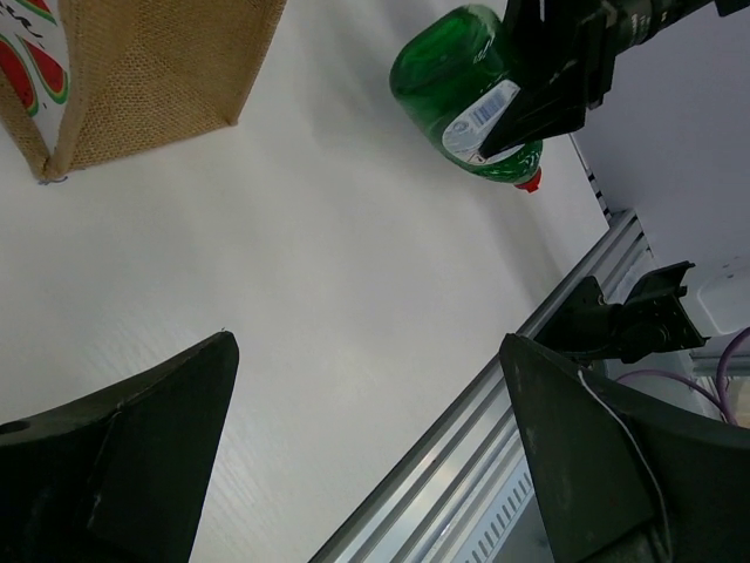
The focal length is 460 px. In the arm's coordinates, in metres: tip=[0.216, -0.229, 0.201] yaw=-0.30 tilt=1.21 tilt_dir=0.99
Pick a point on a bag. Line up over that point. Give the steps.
Bag: at (108, 79)
Going straight down, the gripper lands at: (201, 372)
Error right in the image: about -0.081 m
Error up in the image: about 0.140 m
Image right, in the arm's axes = (cos(yaw), sin(yaw)) = (cos(-0.30), sin(-0.30)) = (0.955, -0.296)
Image up, in the arm's axes = (-sin(yaw), cos(yaw)) = (0.296, 0.955)
Move = error right * image right + error up * image up = -0.081 * (0.955, -0.296) + 0.140 * (0.296, 0.955) = (-0.036, 0.158) m
Goal = tip + move = (0.216, -0.229) + (-0.036, 0.158) = (0.180, -0.071) m
Length of the move = sqrt((-0.036)^2 + 0.158^2) = 0.162 m
Already lined up (within 0.02 m)? 0.162 >= 0.02, so no
